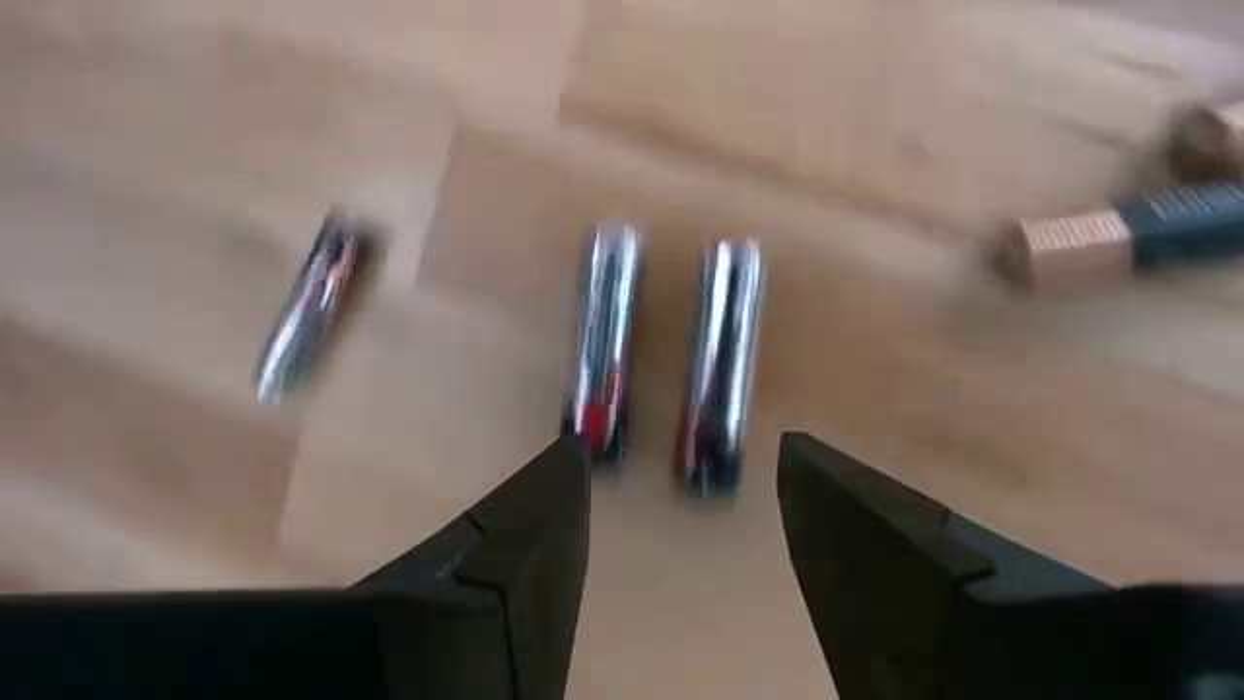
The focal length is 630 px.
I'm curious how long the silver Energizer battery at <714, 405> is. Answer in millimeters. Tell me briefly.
I'd put the silver Energizer battery at <714, 405> at 54 millimetres.
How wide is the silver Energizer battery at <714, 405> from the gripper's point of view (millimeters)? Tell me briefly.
Just about 13 millimetres.
